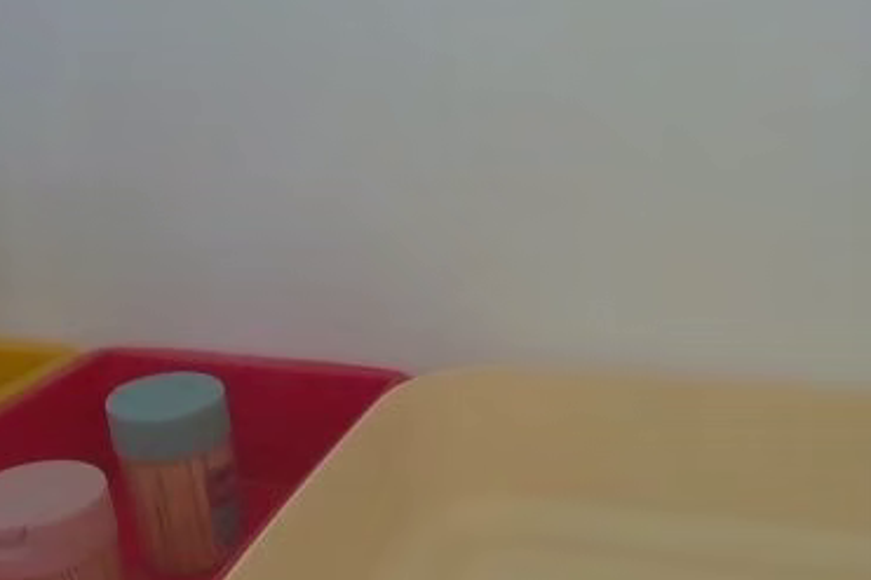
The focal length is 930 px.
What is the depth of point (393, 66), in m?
0.417
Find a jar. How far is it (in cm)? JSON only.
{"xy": [170, 419], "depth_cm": 38.2}
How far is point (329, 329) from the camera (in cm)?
47.8
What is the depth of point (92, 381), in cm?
47.5
